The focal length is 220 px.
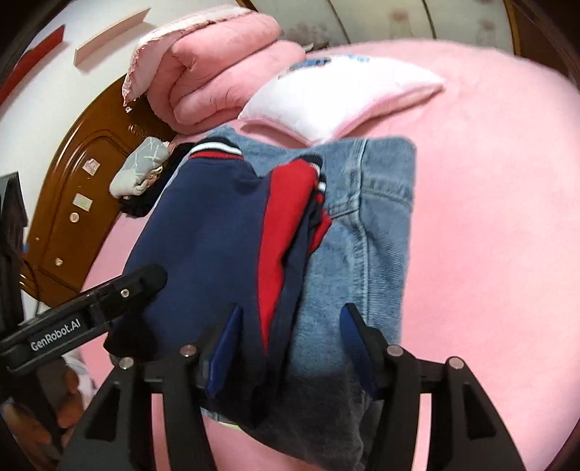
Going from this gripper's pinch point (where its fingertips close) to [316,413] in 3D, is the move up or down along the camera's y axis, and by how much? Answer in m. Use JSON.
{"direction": "down", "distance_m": 0.059}

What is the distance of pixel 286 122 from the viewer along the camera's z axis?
1.159 feet

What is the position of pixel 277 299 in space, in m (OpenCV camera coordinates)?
(-0.007, 0.028, 0.122)

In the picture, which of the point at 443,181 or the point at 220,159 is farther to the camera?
the point at 443,181

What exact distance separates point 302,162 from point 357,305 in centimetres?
10.4

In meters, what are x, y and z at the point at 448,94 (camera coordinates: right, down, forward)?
(0.368, -0.360, 0.319)

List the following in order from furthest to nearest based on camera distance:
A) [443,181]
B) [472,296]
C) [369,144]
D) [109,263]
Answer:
[109,263] > [443,181] > [472,296] > [369,144]

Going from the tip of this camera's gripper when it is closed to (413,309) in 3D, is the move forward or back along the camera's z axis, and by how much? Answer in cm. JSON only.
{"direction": "forward", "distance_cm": 7.0}

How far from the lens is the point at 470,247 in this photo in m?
0.192

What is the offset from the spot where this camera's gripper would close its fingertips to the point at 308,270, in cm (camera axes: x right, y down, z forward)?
(1.1, -2.2, 1.5)

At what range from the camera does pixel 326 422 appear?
99 millimetres

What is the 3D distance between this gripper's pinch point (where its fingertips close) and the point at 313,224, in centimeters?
5.7

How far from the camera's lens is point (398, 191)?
12.2cm

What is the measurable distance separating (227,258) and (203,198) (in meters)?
0.065

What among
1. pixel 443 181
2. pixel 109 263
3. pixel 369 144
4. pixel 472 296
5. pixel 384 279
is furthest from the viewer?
pixel 109 263

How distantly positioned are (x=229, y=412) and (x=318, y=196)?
0.507ft

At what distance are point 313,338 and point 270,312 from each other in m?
0.032

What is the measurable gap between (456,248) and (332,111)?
0.912 feet

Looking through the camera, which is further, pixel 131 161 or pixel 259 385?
pixel 131 161

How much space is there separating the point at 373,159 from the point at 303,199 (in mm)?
56

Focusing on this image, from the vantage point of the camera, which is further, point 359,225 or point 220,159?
point 220,159

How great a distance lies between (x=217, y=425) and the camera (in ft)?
0.684

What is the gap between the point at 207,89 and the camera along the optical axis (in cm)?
60.6

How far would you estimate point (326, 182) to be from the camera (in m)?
0.159

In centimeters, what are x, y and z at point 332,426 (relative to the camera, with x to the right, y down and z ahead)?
(2.5, 10.4, 9.7)

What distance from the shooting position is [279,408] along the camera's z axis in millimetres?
110

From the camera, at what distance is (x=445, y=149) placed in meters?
0.262
